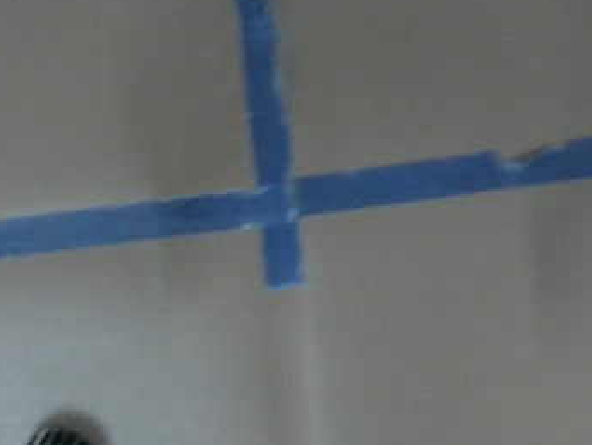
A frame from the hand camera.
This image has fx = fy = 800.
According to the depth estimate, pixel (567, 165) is 8.2 inches from the camera.
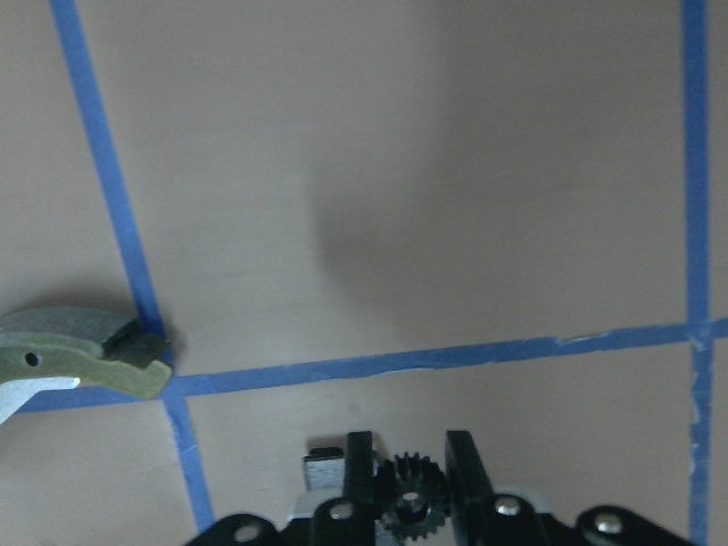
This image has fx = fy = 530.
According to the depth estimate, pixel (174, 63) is 8.1 inches from the camera.
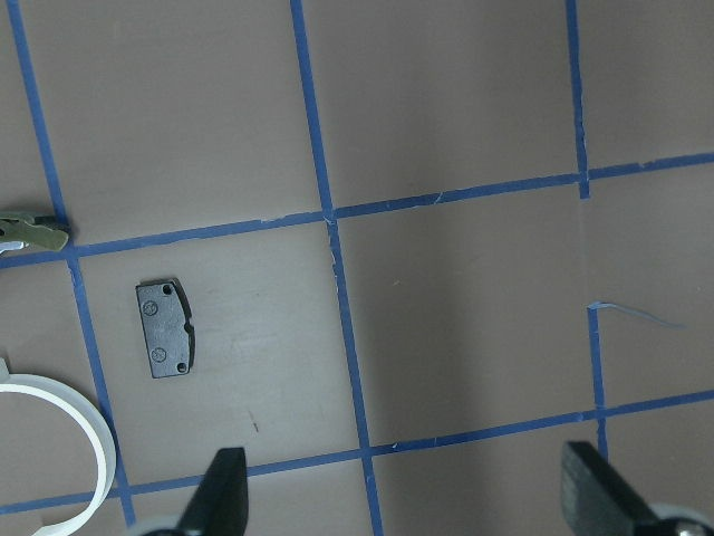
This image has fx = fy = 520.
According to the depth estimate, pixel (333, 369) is 19.8 inches from the camera.
